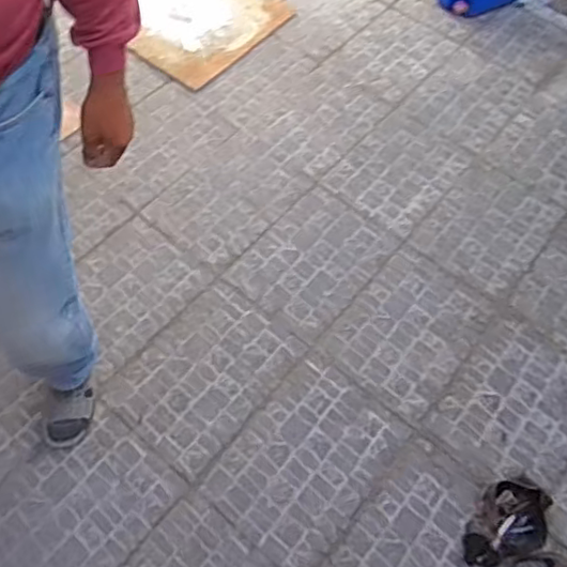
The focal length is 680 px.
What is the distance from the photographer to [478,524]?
1.599 meters

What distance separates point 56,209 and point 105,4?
0.295 meters

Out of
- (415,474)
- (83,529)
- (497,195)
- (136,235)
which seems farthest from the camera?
(497,195)

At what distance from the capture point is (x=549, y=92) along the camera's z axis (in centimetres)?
251.3

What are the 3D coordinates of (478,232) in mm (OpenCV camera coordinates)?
(556, -159, 2099)

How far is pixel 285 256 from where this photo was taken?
1.932 m

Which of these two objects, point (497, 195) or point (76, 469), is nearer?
point (76, 469)

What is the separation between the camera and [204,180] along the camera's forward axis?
202.8 centimetres

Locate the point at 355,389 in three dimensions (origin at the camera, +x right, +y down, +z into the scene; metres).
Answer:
(0.165, 0.256, 1.755)

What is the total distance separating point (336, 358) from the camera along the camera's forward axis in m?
1.792

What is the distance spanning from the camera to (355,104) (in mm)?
2313

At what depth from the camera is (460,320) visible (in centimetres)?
192.5

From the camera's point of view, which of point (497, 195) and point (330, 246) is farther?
point (497, 195)

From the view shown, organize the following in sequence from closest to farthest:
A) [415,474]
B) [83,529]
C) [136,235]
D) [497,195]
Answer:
[83,529], [415,474], [136,235], [497,195]

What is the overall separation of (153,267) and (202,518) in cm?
66.3

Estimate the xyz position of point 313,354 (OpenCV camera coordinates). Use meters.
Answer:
(0.066, 0.174, 1.782)

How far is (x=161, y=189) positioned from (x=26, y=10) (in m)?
1.255

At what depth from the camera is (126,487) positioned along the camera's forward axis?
1521 millimetres

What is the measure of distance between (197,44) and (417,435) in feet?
4.911

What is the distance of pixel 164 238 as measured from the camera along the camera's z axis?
6.236 feet

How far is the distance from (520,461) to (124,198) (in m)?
1.225

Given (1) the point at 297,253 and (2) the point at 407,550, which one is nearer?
(2) the point at 407,550

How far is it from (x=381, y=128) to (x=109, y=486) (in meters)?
1.423
